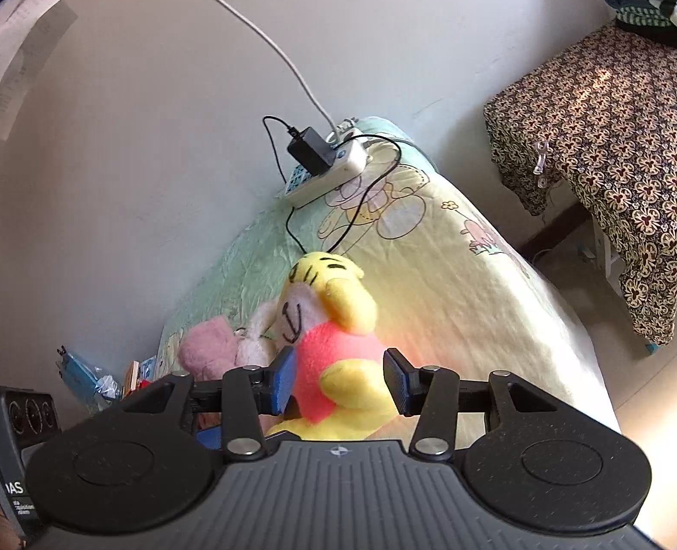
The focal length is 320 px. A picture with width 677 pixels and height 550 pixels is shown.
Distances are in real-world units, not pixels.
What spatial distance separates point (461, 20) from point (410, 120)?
257 millimetres

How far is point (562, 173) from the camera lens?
367mm

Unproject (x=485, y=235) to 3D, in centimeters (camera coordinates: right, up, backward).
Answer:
(13.8, 3.8, -27.9)

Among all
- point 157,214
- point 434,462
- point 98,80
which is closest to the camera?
point 434,462

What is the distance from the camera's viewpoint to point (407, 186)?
37.5 centimetres

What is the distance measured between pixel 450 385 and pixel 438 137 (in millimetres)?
667

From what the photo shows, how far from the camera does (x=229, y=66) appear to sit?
472 millimetres

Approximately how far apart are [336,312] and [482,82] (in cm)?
62.7

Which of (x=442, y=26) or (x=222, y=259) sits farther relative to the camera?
(x=222, y=259)

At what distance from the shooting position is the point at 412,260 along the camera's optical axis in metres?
0.312

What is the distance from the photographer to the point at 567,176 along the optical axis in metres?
0.359

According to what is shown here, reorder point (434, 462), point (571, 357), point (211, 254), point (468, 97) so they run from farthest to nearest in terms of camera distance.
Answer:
point (211, 254)
point (468, 97)
point (571, 357)
point (434, 462)

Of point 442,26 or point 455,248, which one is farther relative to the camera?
point 442,26

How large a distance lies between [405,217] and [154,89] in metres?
0.525

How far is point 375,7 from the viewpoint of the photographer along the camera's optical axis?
437mm

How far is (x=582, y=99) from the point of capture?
0.372 m

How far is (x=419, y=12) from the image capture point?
1.465 feet

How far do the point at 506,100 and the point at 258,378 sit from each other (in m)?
0.657

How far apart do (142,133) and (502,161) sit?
2.428 feet

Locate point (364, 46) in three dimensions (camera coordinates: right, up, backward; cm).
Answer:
(4.7, 42.7, -48.8)

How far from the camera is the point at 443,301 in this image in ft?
0.864

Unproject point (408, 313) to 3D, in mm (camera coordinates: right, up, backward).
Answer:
(63, -35, -284)

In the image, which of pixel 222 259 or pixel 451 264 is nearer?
pixel 451 264
